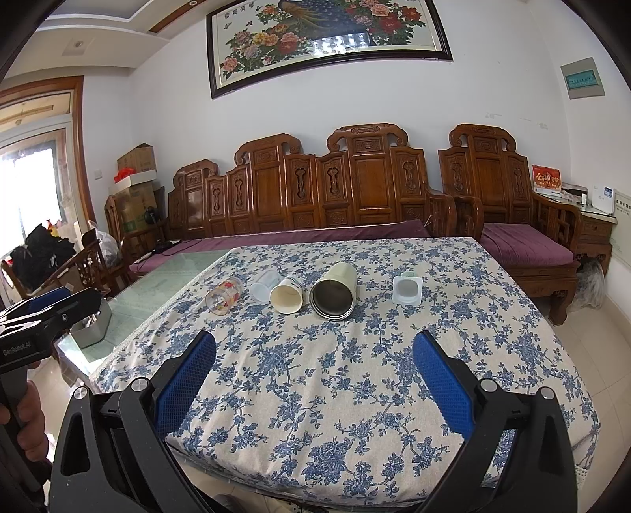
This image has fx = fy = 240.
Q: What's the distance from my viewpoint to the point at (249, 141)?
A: around 1.62 m
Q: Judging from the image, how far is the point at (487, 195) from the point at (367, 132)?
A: around 0.88 m
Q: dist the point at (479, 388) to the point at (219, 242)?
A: around 1.73 m
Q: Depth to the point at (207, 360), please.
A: around 0.10 m
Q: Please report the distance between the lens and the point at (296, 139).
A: around 1.51 m
